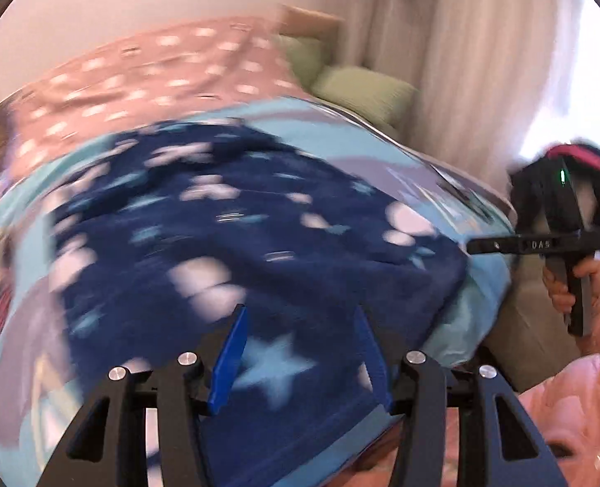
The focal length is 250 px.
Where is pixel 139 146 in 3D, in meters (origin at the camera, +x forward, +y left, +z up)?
(0.352, 0.276, 0.167)

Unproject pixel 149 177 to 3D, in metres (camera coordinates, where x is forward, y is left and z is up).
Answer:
(0.304, 0.210, 0.092)

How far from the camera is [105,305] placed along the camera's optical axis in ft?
0.547

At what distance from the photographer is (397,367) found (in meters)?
0.072

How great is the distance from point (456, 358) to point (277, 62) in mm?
1445

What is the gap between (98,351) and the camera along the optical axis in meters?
0.135

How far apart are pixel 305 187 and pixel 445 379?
0.930 ft

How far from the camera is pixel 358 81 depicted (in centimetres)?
112.4

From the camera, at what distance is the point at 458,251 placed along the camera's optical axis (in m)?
0.266

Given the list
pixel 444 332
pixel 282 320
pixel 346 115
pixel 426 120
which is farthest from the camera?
pixel 426 120

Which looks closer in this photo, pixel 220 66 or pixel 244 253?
pixel 244 253

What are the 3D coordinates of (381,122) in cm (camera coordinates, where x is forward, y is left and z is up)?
(103.8, -37.3, 55.8)

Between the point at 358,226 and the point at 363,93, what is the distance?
1123 mm

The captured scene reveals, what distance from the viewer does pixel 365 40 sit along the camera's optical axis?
113.7 centimetres

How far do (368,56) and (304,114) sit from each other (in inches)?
36.03

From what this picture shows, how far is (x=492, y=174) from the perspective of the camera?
917mm

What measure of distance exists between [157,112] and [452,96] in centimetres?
130.4

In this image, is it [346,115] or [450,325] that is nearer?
[450,325]

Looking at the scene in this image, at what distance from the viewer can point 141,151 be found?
34.6 centimetres

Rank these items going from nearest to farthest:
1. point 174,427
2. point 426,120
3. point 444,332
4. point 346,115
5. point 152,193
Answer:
point 174,427, point 444,332, point 152,193, point 346,115, point 426,120

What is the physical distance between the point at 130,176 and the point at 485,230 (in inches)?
23.51

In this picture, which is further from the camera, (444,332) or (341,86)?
(341,86)

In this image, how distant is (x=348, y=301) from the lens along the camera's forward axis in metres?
0.198
